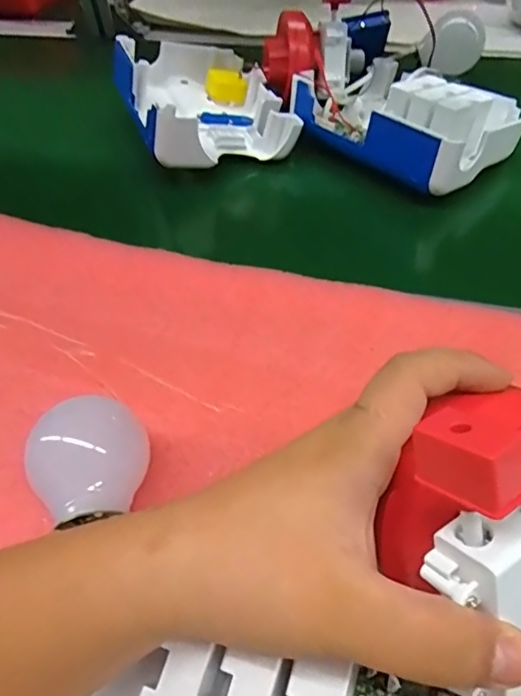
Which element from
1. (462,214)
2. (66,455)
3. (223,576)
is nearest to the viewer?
(223,576)

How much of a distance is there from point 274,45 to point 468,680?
53.9 cm

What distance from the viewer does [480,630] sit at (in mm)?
132

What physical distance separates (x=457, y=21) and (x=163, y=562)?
618 mm

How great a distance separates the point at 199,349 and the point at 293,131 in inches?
9.84

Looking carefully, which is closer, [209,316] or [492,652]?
[492,652]

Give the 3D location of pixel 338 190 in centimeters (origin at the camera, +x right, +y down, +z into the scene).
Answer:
(7.5, -15.3, 51.2)

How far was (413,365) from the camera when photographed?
172 mm

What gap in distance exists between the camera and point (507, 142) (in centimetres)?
45.1

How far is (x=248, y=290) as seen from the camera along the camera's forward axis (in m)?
0.371

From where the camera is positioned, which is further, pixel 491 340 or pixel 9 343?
pixel 9 343

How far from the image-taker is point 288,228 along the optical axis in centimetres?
53.4

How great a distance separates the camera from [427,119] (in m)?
0.435

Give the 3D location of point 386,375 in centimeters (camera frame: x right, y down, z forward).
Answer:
(4.1, 0.9, 17.4)

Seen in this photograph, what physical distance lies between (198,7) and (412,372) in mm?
882

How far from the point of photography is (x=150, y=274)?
391 mm

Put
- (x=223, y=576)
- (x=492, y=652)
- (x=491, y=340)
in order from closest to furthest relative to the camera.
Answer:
(x=492, y=652) → (x=223, y=576) → (x=491, y=340)

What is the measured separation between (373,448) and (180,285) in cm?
24.6

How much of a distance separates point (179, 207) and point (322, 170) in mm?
141

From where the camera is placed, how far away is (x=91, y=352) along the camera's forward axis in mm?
353

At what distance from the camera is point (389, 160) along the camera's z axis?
439mm

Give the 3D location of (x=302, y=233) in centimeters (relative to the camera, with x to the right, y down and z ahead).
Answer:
(4.2, -11.5, 53.5)
